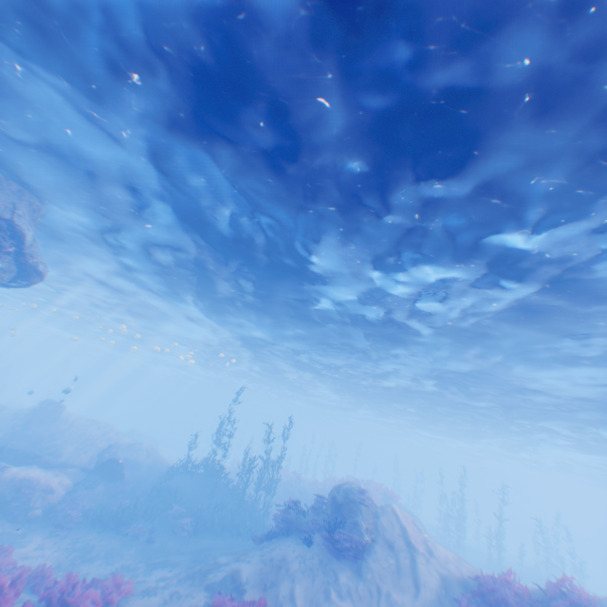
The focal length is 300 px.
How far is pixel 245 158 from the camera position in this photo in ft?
29.2

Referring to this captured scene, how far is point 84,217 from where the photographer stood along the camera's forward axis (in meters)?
14.6

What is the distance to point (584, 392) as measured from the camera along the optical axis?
58.3 ft

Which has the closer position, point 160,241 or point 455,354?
point 160,241

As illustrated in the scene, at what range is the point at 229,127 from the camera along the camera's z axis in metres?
8.10

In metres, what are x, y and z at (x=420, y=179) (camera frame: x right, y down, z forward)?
(3.09, -3.27, 8.02)

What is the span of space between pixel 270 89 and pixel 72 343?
80.1m

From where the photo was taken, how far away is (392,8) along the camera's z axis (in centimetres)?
519

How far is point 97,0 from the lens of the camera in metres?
6.24

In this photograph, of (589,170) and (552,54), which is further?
(589,170)

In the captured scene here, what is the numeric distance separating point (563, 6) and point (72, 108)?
11.6 meters

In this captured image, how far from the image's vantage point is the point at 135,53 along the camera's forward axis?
7.00 metres

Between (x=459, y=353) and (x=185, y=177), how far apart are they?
53.9 feet

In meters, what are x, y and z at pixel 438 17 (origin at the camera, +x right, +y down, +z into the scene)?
(2.29, -4.85, 5.15)

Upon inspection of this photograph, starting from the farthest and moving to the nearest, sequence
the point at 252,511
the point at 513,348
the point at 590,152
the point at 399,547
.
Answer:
the point at 252,511 > the point at 513,348 > the point at 399,547 > the point at 590,152

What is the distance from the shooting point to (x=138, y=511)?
1878 centimetres

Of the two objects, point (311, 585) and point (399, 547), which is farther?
point (399, 547)

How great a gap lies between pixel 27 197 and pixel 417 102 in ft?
53.7

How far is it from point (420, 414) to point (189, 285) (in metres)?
31.6

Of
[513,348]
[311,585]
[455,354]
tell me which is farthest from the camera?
[455,354]

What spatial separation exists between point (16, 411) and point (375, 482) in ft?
107

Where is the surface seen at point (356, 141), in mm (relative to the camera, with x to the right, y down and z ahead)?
(1306, -4013, 7531)

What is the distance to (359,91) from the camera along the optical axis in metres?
6.49
